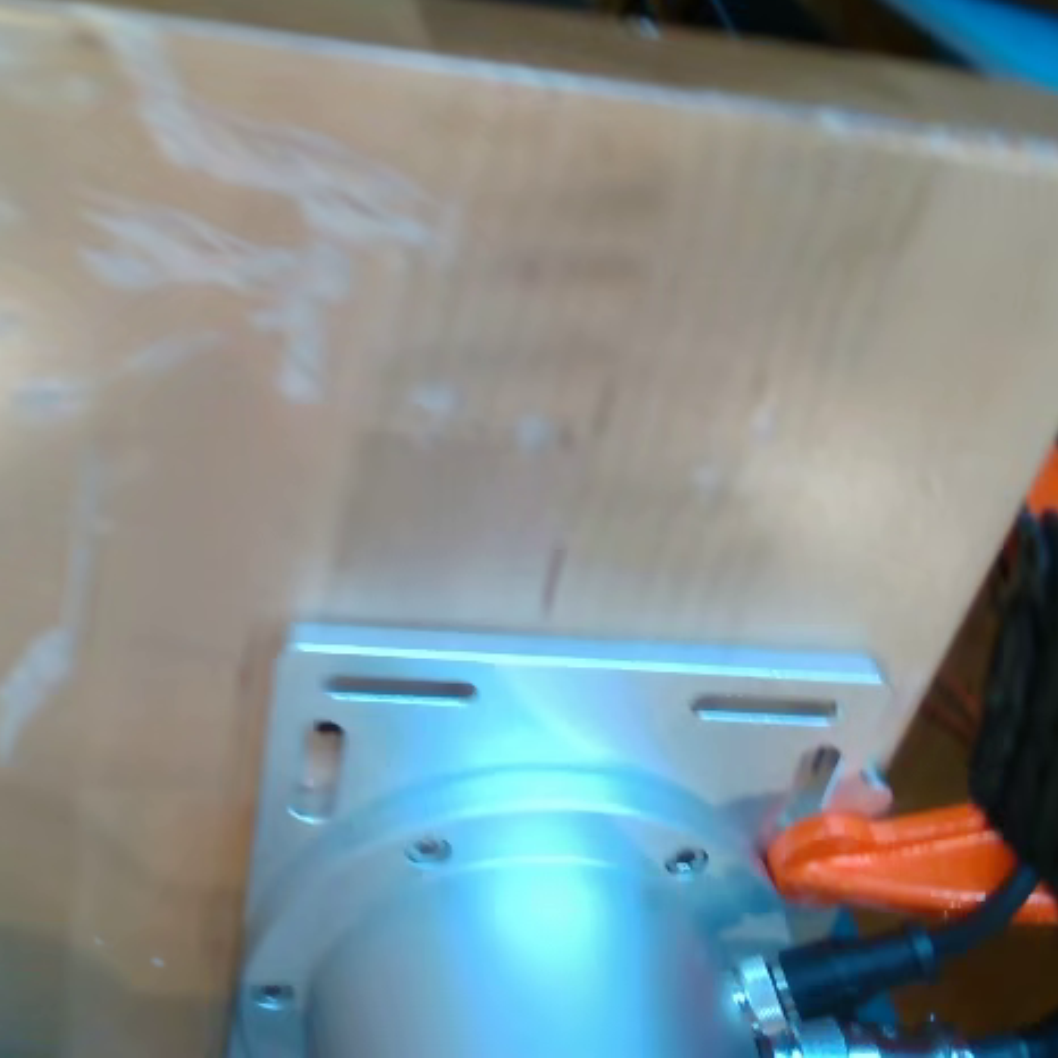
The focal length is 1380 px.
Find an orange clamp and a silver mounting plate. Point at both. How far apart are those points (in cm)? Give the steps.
Orange clamp: pixel (895, 841), depth ≈ 29.6 cm
Silver mounting plate: pixel (577, 720), depth ≈ 28.1 cm
Difference across the image ≈ 7.5 cm
Depth difference = 29.6 - 28.1 = 1.5 cm
Straight-line distance = √(difference across the image² + depth difference²) = √(7.5² + 1.5²) = 7.6 cm
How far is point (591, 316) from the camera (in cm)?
23.9
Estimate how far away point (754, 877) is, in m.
0.30
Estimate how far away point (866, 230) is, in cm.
23.3
